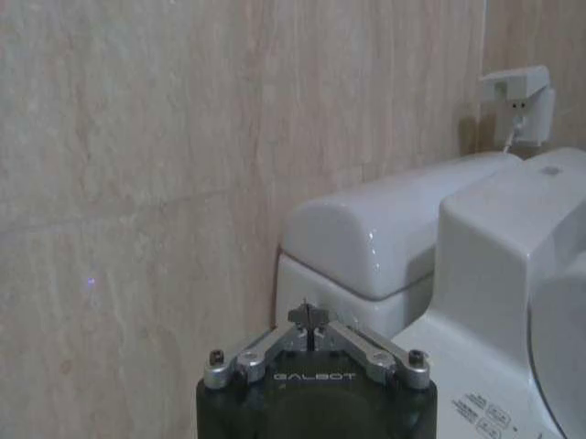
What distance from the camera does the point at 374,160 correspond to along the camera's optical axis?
0.523 meters

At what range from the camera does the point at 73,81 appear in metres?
0.254

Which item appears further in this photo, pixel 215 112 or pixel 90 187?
pixel 215 112

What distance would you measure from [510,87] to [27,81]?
834mm

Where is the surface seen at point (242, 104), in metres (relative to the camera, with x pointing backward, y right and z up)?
(-0.354, -0.063, 0.107)

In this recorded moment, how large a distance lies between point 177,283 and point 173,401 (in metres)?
0.099

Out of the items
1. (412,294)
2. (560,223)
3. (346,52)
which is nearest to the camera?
(560,223)

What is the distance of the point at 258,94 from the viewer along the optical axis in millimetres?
367

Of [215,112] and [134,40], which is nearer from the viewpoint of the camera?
[134,40]

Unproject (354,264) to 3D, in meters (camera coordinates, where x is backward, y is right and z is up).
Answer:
(-0.299, 0.060, -0.030)

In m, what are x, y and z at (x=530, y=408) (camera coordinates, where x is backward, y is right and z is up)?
(-0.199, 0.159, -0.093)

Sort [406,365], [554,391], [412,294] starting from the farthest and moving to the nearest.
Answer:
[412,294], [554,391], [406,365]

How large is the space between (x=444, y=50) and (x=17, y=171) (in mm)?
730

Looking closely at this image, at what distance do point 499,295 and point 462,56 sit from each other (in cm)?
63.8

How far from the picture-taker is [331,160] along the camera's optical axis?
1.499 ft

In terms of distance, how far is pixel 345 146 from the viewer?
0.474 m

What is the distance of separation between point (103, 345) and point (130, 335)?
2.3 cm

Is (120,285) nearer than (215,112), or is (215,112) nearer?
(120,285)

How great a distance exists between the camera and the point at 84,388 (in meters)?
0.273

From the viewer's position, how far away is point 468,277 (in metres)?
0.236

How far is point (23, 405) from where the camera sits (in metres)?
0.249

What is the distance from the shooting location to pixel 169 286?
316 mm

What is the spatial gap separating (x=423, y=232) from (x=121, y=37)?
0.333 metres
